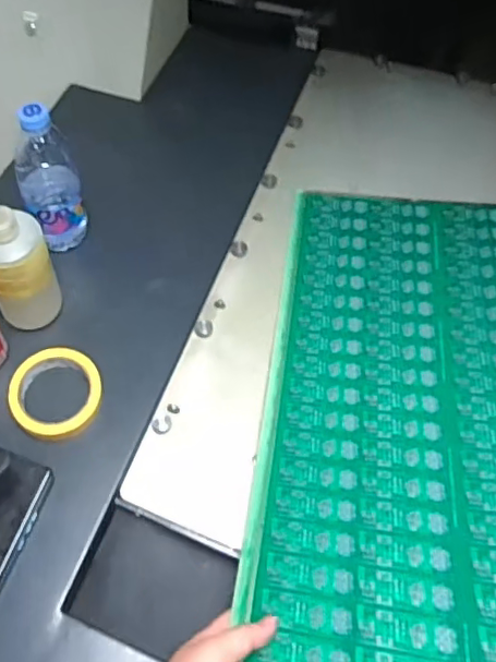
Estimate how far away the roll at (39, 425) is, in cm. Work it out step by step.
Edge pixels: (6, 393), (103, 393)
Actual span ≈ 10.3 cm
Span in the image = 103 - 6 = 97 px
Focal length ≈ 620 px
Depth = focal length · actual span / span in the image = 620 · 10.3 / 97 = 65.8 cm
